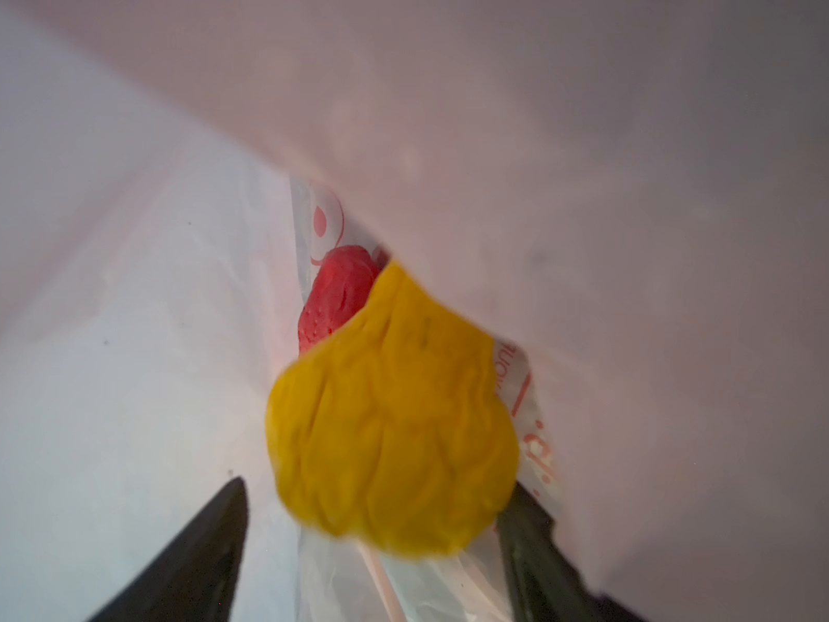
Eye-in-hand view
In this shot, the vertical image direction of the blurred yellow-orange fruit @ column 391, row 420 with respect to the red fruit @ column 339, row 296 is down.
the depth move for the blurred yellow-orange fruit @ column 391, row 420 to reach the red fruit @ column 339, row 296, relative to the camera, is farther
